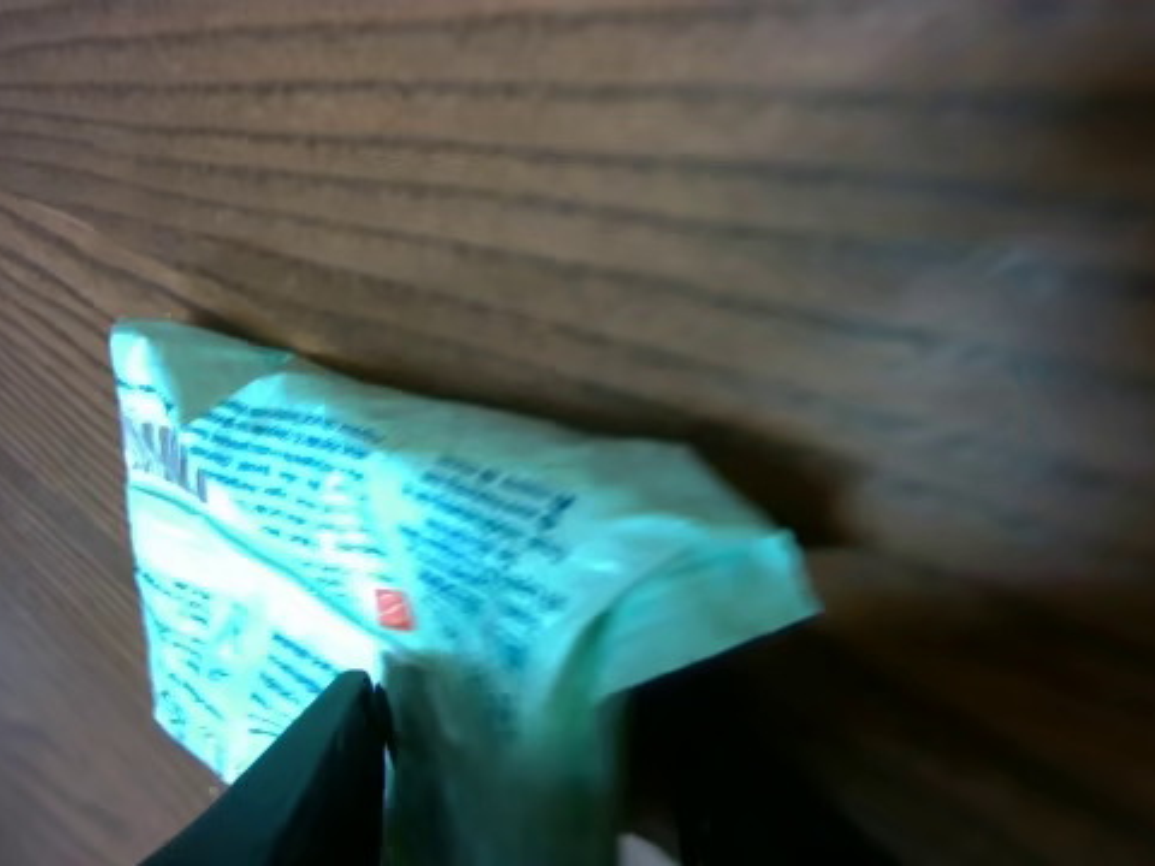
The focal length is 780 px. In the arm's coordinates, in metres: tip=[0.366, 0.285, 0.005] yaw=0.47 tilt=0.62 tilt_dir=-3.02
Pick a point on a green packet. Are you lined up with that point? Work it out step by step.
Green packet: at (472, 552)
Where the gripper would land if lowered vertically: (547, 716)
Gap right in the image ≈ -0.004 m
Gap up in the image ≈ 0.023 m
Image right, in the arm's axes = (cos(yaw), sin(yaw)) = (cos(0.47), sin(0.47)) = (0.892, 0.453)
Image up, in the arm's axes = (-sin(yaw), cos(yaw)) = (-0.453, 0.892)
Move = gap right * image right + gap up * image up = -0.004 * (0.892, 0.453) + 0.023 * (-0.453, 0.892) = (-0.014, 0.019) m
Goal = tip + move = (0.366, 0.285) + (-0.014, 0.019) = (0.352, 0.304) m
Distance to move = sqrt((-0.014)^2 + 0.019^2) = 0.024 m
Lined up (within 0.02 m)? 0.024 >= 0.02, so no
